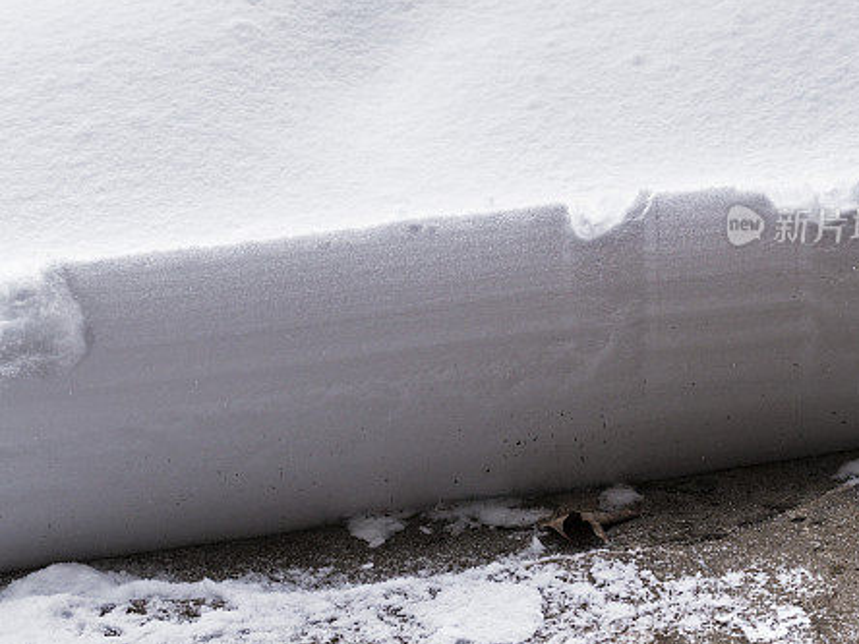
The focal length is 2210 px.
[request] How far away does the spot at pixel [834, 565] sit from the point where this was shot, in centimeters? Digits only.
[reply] 205.2
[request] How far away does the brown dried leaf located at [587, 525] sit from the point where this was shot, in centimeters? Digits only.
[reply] 213.3
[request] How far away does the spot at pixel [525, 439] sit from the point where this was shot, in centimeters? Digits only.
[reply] 216.2
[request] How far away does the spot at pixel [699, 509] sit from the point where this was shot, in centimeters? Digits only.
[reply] 216.3
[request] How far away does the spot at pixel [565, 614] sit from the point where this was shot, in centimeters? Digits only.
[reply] 200.5
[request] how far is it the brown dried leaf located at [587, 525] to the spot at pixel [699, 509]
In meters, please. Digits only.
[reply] 0.116
